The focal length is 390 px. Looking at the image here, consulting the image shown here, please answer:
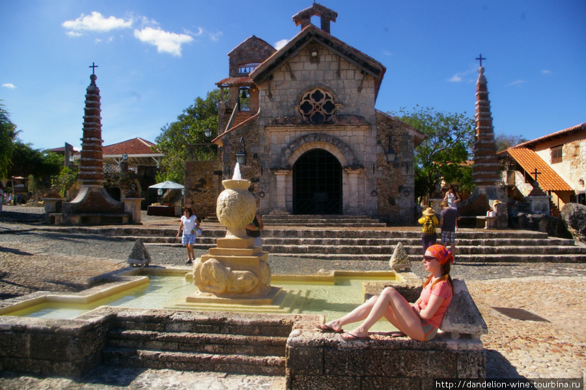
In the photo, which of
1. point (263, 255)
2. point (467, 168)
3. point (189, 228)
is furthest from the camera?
point (467, 168)

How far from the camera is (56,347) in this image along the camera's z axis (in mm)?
3531

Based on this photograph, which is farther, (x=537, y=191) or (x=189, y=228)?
(x=537, y=191)

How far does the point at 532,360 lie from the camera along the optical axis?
3.83 metres

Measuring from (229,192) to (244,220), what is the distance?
1.44 ft

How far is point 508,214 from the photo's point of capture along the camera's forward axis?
1381 centimetres

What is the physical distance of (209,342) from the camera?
3.81 meters

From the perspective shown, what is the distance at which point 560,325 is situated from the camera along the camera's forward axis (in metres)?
5.00

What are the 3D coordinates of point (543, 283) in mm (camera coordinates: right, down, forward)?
(4873, 1717, 7512)

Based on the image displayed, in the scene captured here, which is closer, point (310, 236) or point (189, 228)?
point (189, 228)

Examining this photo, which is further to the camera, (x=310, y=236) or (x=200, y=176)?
(x=200, y=176)

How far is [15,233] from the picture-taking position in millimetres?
12500

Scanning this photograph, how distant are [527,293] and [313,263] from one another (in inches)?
183

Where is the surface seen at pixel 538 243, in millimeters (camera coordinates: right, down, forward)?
(7147, 1414, 11250)

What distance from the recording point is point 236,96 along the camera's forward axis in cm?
2586

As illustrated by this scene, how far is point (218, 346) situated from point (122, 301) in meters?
2.22

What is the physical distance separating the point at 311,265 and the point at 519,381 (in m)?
6.09

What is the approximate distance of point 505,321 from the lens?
16.5 feet

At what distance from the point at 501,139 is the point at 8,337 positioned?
166ft

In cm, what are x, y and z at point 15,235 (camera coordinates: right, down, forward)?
(-867, 125, 1208)

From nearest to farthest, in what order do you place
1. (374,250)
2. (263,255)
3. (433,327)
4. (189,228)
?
1. (433,327)
2. (263,255)
3. (189,228)
4. (374,250)

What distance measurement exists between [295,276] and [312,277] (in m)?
0.29

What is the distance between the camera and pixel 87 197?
1523 centimetres
